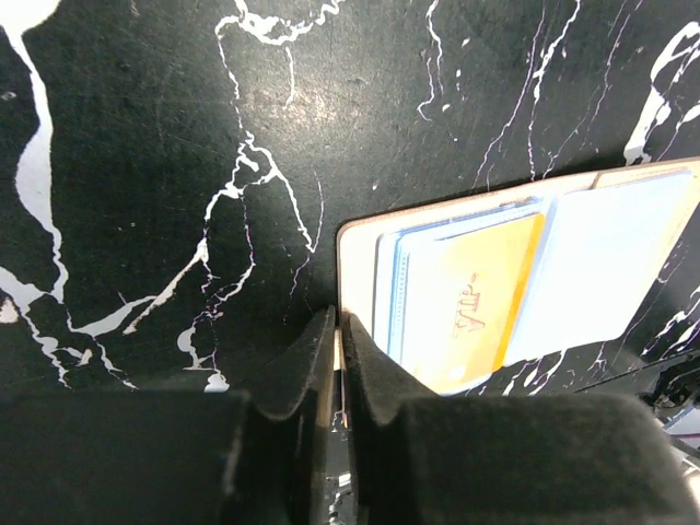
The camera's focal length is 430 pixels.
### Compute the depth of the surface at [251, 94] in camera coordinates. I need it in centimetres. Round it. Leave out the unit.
10

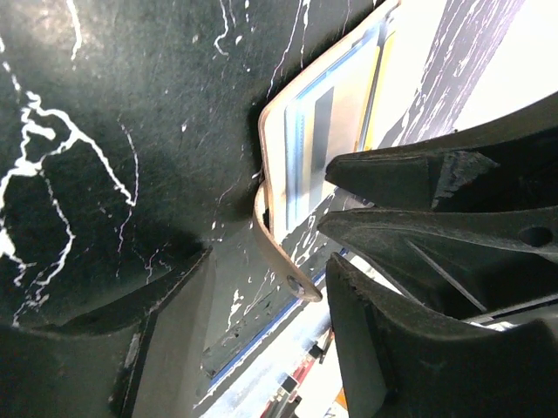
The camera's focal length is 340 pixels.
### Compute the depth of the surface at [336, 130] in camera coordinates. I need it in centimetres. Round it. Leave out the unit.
17

